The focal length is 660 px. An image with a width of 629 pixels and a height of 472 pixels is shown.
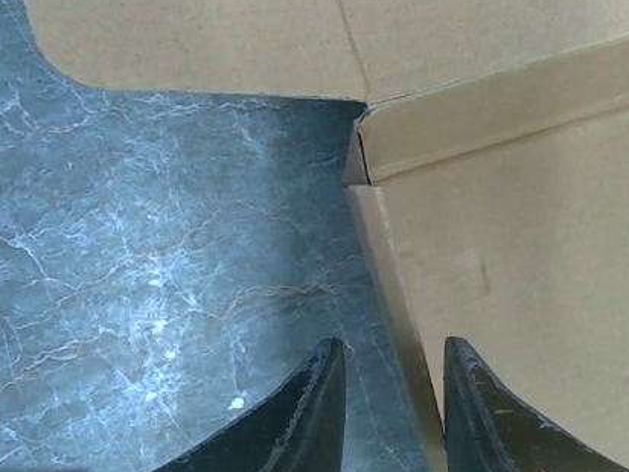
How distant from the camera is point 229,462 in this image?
82 millimetres

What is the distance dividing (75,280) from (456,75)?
0.12 meters

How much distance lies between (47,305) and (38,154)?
0.04 metres

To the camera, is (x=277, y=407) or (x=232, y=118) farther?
(x=232, y=118)

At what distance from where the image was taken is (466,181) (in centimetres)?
19.7

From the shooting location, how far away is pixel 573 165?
0.651ft

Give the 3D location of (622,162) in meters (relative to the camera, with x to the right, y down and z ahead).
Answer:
(0.097, -0.024, 0.199)

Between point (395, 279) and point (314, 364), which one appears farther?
point (395, 279)

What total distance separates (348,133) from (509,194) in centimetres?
5.3

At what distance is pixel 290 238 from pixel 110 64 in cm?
6.7

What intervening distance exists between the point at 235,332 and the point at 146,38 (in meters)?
0.09

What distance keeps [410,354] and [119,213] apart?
0.09 metres

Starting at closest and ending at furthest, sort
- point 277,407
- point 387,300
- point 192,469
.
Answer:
point 192,469, point 277,407, point 387,300

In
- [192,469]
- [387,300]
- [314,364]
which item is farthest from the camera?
[387,300]

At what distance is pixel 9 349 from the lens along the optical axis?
19.2 cm

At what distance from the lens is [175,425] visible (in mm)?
195

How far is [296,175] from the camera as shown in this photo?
19.4 cm

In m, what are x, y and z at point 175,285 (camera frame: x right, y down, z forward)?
(-0.039, 0.014, 0.194)

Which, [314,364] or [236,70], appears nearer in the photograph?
[314,364]

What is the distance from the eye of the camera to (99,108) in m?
0.19

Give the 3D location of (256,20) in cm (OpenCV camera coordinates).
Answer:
(-1.5, -6.1, 19.3)

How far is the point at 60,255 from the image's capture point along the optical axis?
0.19m

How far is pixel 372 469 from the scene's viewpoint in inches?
7.79
